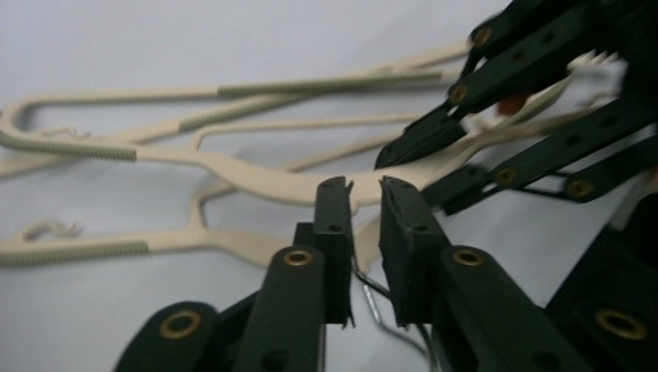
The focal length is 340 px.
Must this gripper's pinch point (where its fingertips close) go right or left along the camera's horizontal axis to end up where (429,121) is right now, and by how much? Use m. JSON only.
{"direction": "right", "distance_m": 0.033}

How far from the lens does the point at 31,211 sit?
0.188m

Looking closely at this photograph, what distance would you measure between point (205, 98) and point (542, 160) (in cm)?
19.9

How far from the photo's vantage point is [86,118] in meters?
0.219

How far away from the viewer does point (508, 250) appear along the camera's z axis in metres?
0.178

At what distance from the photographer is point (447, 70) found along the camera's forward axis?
240 mm

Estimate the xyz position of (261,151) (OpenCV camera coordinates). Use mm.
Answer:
(-41, -21, 207)

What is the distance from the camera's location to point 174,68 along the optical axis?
24.0cm

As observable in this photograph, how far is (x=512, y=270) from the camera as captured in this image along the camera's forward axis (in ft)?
0.569

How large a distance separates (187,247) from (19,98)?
171 millimetres

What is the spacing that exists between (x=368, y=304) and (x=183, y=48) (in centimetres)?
22.2

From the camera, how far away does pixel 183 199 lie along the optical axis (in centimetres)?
19.2

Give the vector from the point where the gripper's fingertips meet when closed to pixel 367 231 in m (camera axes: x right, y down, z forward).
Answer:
(0.010, 0.018, 0.068)

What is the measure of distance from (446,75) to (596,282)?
0.154 meters

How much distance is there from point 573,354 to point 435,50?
0.239 metres

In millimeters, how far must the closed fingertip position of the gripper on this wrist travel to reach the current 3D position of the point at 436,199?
43

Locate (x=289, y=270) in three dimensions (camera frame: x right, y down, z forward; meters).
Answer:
(-0.008, 0.017, 0.068)

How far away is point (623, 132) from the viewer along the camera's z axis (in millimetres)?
106

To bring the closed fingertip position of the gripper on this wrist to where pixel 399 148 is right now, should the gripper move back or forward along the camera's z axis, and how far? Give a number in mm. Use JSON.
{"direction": "forward", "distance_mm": 35}

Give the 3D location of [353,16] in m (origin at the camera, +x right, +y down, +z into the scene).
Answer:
(0.020, -0.135, 0.268)

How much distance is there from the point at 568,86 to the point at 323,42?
0.176 metres

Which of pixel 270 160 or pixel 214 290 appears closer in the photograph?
pixel 214 290

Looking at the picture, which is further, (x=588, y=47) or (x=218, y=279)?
(x=218, y=279)

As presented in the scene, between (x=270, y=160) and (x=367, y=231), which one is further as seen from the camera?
(x=270, y=160)

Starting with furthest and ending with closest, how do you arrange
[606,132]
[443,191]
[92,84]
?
[92,84] > [443,191] > [606,132]

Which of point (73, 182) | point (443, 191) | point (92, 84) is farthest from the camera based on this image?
point (92, 84)

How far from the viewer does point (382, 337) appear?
0.159 m
